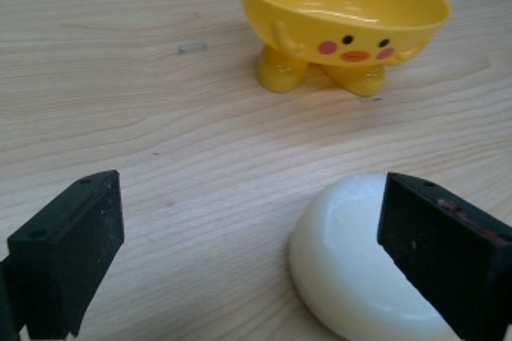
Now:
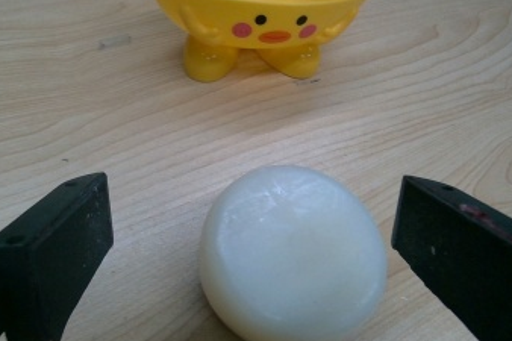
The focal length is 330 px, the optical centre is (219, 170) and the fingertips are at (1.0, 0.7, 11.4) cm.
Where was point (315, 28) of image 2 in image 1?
[392, 51]
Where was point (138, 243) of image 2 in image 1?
[226, 236]
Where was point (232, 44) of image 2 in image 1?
[312, 60]
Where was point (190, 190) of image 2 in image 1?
[270, 191]
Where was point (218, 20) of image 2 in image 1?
[307, 37]
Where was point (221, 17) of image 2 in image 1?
[311, 34]
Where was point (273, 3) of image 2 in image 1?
[362, 26]
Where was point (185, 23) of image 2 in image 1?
[274, 37]
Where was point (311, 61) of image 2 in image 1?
[375, 80]
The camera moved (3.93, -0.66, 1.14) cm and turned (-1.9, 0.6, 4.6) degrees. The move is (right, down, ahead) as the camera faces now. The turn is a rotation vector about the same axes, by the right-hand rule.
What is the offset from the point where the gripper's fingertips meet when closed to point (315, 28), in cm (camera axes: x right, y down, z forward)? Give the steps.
Same point in image 1: (392, 51)
Lens distortion: small
Corrected for the turn = (392, 51) rotated by (1.9, -0.6, -4.6) degrees = (379, 26)
Shift in x = 379 - 315 = 64 px
Pixels from centre = 379 - 219 = 160 px
Depth = (focal length · move right - pixels from centre · move ahead) / shift = (330 · 3.93 - 160 · 1.14) / 64 = (1296.9 - 182.4) / 64 = 1114.5 / 64 = 17.4 cm
Right of the camera = (x - centre x) · depth / focal length = (315 - 219) · 17.4 / 330 = 5.1 cm
Down from the camera = (y - centre y) · depth / focal length = (28 - 170) · 17.4 / 330 = -7.5 cm
From the fingertips = (right, down, depth) - fingertips = (5.1, -7.5, 17.4) - (1.0, 0.7, 11.4) = (4.1, -8.2, 6.0) cm
Is that point where the fingertips would close? no
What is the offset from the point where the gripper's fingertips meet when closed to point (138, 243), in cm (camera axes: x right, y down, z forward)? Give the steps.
Same point in image 1: (226, 236)
Lens distortion: small
Corrected for the turn = (226, 236) rotated by (1.9, -0.6, -4.6) degrees = (227, 224)
Shift in x = 227 - 138 = 89 px
Pixels from centre = 227 - 219 = 8 px
Depth = (focal length · move right - pixels from centre · move ahead) / shift = (330 · 3.93 - 8 · 1.14) / 89 = (1296.9 - 9.12) / 89 = 1287.78 / 89 = 14.5 cm
Right of the camera = (x - centre x) · depth / focal length = (138 - 219) · 14.5 / 330 = -3.6 cm
Down from the camera = (y - centre y) · depth / focal length = (243 - 170) · 14.5 / 330 = 3.2 cm
From the fingertips = (right, down, depth) - fingertips = (-3.6, 3.2, 14.5) - (1.0, 0.7, 11.4) = (-4.6, 2.5, 3.1) cm
Is that point where the fingertips would close? no
